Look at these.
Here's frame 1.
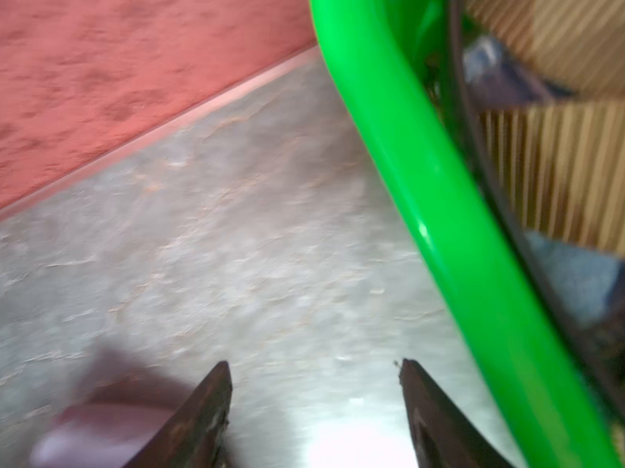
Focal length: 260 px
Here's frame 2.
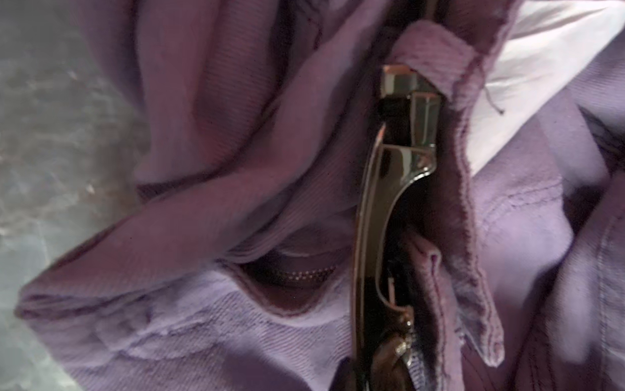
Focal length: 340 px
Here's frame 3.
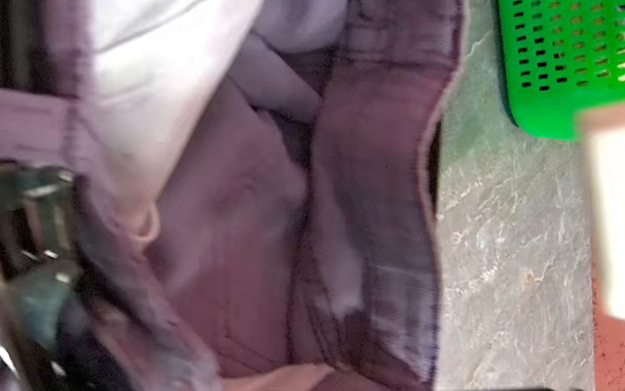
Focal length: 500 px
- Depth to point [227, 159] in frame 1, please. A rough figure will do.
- 0.19 metres
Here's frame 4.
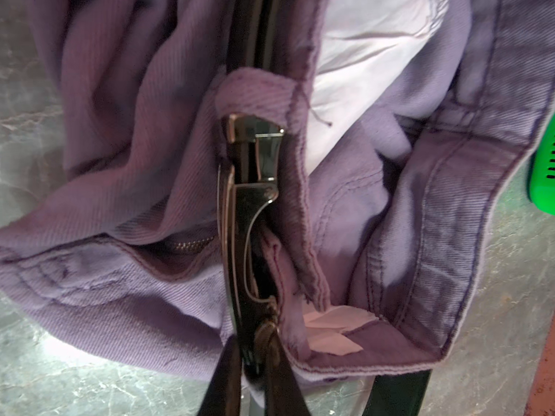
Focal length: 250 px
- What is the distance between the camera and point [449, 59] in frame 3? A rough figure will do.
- 0.19 metres
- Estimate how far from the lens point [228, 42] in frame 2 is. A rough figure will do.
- 0.11 metres
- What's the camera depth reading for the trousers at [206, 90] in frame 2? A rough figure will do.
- 0.11 metres
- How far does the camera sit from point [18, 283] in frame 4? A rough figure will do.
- 0.08 metres
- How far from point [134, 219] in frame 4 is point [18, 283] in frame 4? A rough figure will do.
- 0.05 metres
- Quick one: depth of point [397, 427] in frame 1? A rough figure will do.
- 0.15 metres
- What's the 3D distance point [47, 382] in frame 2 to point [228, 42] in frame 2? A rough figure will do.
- 0.13 metres
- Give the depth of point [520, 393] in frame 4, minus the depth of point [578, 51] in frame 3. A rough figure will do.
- 0.07 metres
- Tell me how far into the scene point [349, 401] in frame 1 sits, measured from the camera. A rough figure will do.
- 0.16 metres
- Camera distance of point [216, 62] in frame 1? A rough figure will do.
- 0.18 metres
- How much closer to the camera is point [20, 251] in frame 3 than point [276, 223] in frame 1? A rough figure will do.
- 0.09 metres
